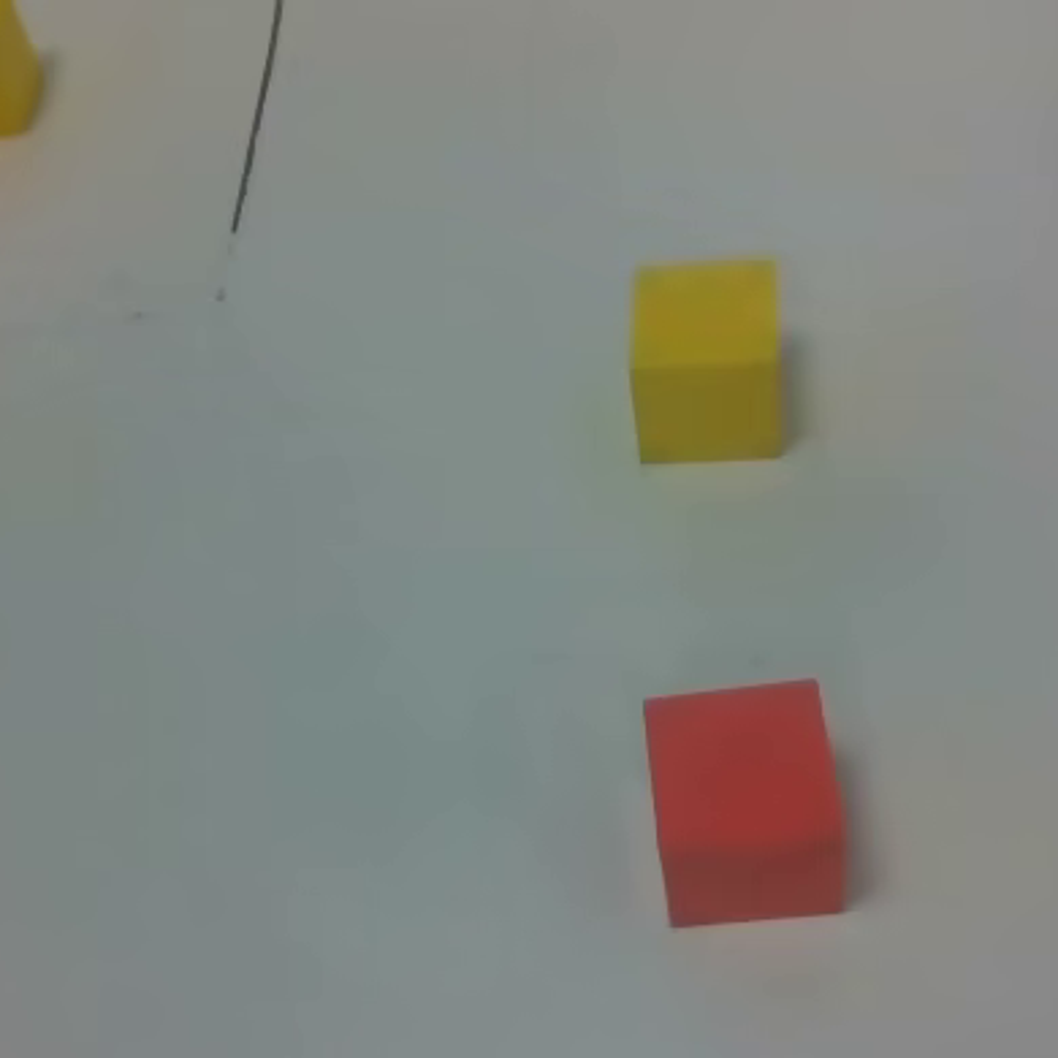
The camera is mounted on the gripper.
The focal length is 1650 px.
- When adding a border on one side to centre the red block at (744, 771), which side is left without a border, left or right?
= left
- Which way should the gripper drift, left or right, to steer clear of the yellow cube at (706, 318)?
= left
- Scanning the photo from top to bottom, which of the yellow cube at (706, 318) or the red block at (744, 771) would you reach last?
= the red block
